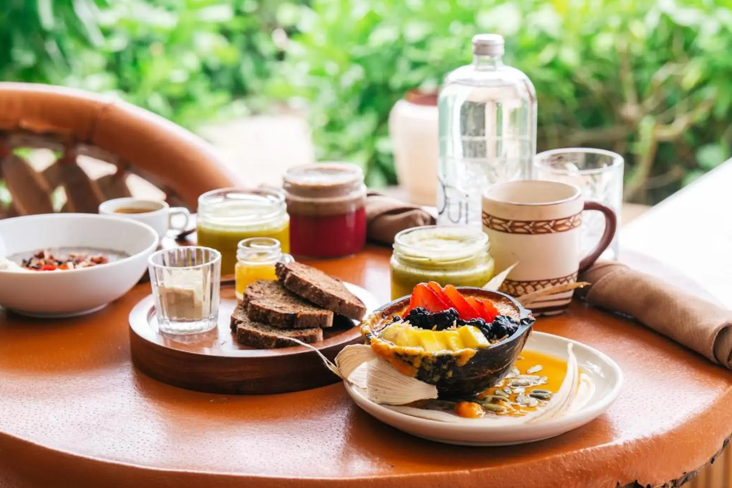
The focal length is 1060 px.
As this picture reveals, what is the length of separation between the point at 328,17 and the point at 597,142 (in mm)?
1270

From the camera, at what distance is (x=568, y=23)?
4.09 m

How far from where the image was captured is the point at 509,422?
99 centimetres

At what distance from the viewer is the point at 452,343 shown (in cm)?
102

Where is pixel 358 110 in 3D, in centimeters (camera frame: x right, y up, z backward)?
(-3, 58, -460)

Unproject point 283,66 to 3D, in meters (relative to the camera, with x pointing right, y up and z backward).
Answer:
(-0.49, 1.06, -6.24)

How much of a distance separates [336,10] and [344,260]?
323cm

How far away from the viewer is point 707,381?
1.15 m

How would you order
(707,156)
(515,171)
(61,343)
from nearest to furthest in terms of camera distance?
(61,343) < (515,171) < (707,156)

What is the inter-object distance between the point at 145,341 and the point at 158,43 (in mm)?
4007

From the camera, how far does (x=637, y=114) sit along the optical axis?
13.6 feet

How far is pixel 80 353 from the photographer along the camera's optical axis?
1.25 metres

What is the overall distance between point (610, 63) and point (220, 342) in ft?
10.6

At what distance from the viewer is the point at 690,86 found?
12.9 ft

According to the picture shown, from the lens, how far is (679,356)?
4.00 feet

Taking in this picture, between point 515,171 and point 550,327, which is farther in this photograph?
point 515,171

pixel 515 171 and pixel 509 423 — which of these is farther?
pixel 515 171

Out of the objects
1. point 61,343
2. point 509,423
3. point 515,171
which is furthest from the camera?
point 515,171

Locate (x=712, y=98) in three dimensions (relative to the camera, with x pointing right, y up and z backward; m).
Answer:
(1.28, 0.54, -3.93)

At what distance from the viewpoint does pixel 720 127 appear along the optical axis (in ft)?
13.4

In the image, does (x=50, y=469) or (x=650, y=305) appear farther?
(x=650, y=305)

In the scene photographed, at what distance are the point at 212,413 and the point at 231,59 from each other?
490 centimetres

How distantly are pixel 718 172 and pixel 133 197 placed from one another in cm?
152
